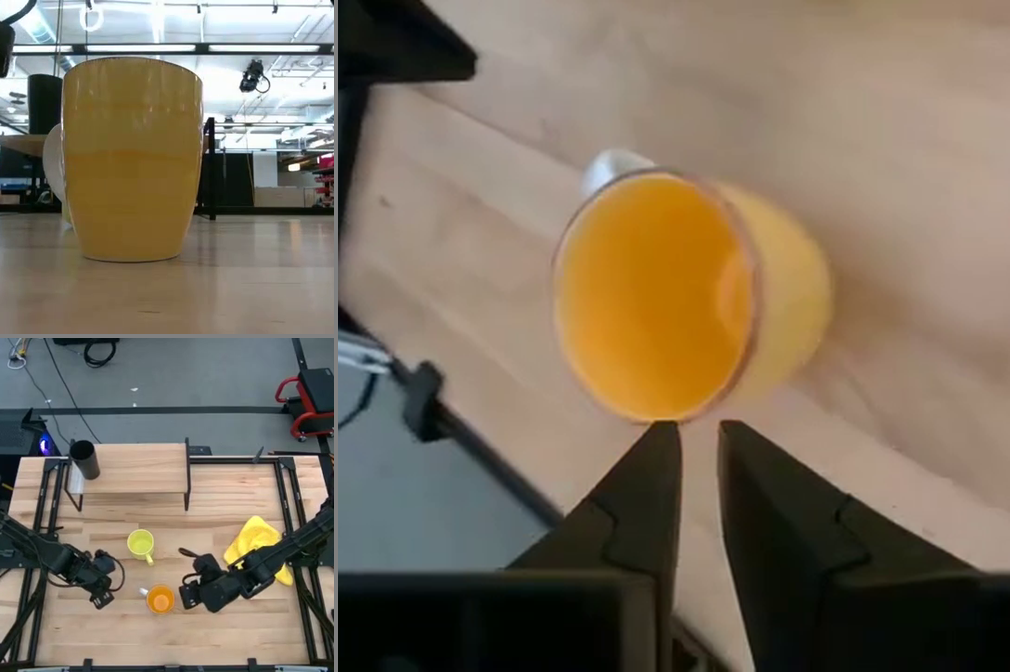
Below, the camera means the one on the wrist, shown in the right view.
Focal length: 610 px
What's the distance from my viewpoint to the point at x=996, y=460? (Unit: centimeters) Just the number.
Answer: 24.3
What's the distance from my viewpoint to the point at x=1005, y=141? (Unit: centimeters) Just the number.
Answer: 23.4
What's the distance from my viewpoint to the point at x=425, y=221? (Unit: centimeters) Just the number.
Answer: 44.4
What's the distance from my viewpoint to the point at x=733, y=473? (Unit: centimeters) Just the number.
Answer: 9.3
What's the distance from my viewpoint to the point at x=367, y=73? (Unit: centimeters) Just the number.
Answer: 27.2
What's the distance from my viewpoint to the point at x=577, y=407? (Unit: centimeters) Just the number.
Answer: 36.9
